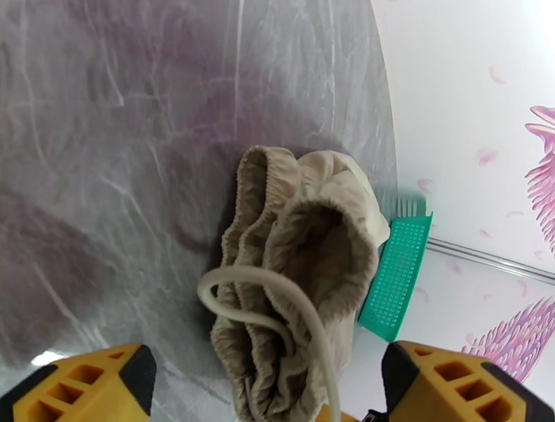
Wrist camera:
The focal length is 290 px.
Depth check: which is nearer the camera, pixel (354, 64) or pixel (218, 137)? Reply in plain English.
From the camera's viewpoint, the closer of pixel (354, 64) and pixel (218, 137) is pixel (218, 137).
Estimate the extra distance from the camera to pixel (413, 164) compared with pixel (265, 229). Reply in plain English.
How much farther pixel (413, 164) is than pixel (265, 229) from the camera: 444 mm.
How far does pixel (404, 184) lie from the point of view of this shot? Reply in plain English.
The z-distance from the camera to pixel (404, 184) is 667 mm.
